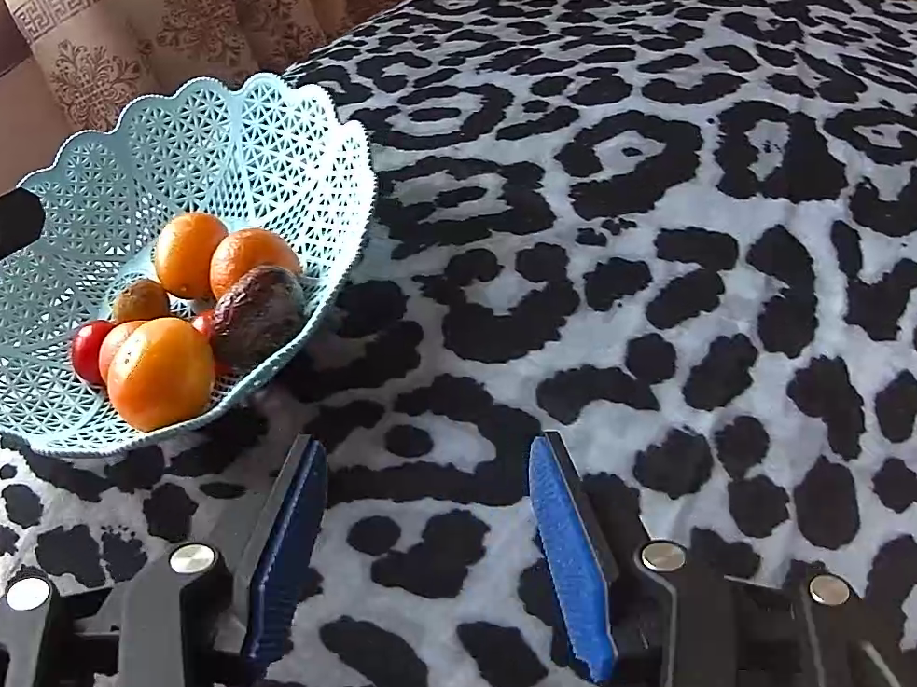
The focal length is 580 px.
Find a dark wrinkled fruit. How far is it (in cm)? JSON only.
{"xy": [258, 311], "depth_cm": 19.7}
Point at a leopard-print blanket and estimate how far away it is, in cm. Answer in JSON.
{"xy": [818, 261], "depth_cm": 18.7}
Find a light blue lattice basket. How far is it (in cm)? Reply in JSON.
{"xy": [264, 151], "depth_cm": 29.2}
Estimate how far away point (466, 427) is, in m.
0.186
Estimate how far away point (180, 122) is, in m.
0.296
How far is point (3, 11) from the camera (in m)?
0.491
